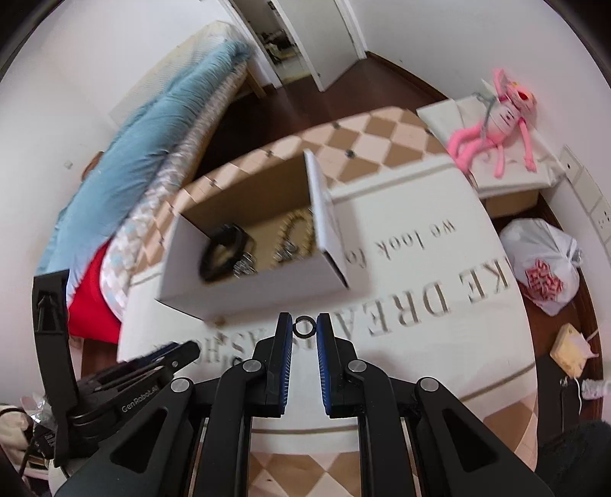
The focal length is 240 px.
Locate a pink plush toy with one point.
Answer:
[493,118]

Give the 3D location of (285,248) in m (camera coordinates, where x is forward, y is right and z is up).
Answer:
(0.252, -0.019, 0.012)

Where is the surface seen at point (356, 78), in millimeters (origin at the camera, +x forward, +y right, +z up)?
(1346, 400, 1356)

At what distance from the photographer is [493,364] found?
126 millimetres

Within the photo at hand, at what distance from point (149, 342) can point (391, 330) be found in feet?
1.070

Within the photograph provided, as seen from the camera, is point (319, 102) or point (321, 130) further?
point (319, 102)

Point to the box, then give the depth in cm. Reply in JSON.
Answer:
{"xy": [267, 283], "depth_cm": 18.3}

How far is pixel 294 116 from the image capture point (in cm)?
133.7

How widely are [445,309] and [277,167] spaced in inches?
8.07

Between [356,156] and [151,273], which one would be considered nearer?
[356,156]

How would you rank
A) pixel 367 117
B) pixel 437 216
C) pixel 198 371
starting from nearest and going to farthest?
pixel 437 216 < pixel 198 371 < pixel 367 117

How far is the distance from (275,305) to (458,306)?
16.8 centimetres

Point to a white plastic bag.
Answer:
[542,263]

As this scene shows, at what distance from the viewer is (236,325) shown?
23.7 cm

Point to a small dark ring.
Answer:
[297,329]

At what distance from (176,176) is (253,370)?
68.8cm

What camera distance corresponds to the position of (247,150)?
4.378 ft

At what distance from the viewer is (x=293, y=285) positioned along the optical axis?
189mm

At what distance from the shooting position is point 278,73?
6.877ft

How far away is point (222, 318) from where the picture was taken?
0.249 meters

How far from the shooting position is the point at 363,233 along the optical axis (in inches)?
9.00
